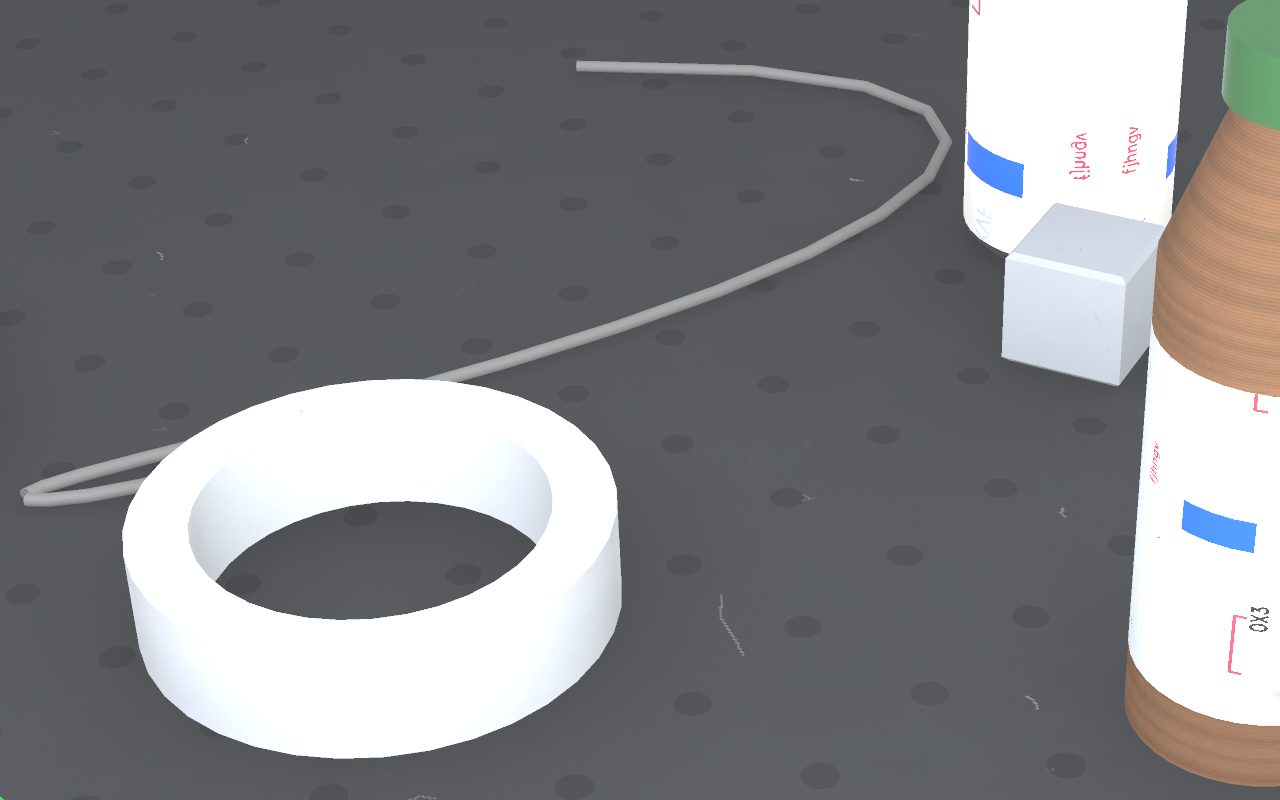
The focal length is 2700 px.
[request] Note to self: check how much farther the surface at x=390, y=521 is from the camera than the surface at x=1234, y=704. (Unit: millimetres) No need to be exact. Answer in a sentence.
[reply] My estimate is 95mm.
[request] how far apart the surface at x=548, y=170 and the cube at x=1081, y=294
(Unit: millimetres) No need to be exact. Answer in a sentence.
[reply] The distance is about 175mm.
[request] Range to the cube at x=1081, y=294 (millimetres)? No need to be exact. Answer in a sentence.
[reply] I'd say 626mm.
